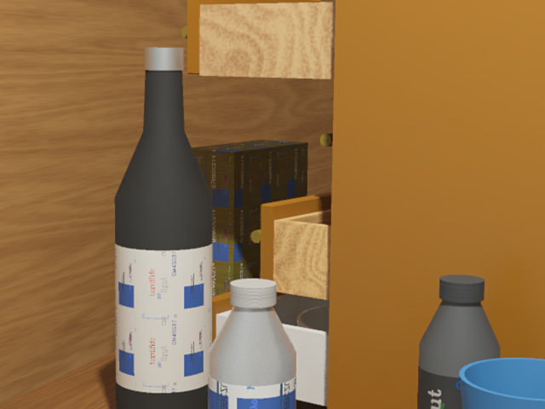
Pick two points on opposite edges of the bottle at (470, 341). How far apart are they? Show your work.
Actual span ≈ 5.2 cm
Endpoints: (420, 340), (498, 343)
Span in the image = sqrt((498 - 420)^2 + (343 - 340)^2) = 78 px
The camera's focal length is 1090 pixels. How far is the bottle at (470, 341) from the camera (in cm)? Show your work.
Distance from the camera = focal length * actual span / span in the image = 1090 * 5.2 / 78 = 72.7 cm
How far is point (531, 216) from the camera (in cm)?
74.9
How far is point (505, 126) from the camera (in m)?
0.75
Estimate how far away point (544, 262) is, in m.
0.75
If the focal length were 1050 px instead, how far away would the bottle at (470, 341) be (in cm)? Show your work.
Distance from the camera = focal length * actual span / span in the image = 1050 * 5.2 / 78 = 70.0 cm
